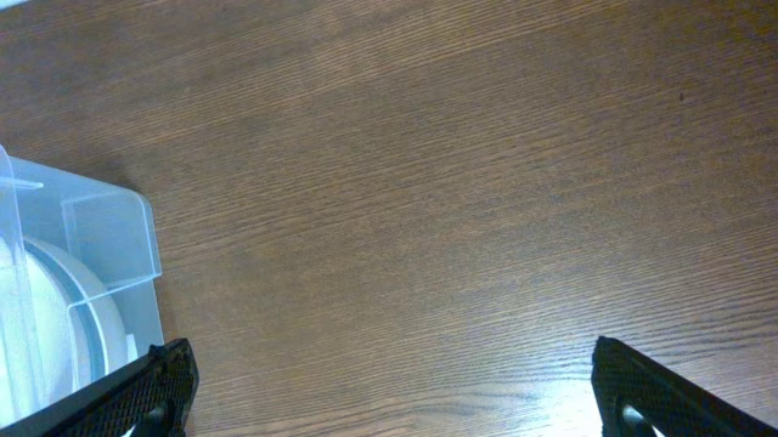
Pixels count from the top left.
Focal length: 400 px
Operator: In the direction the gripper is pointing, how far off is the container at [57, 199] in metres? Just the number.
Robot: 0.229
Operator: Is the container at [57, 199] sitting left or right of the fingertips?
Robot: left
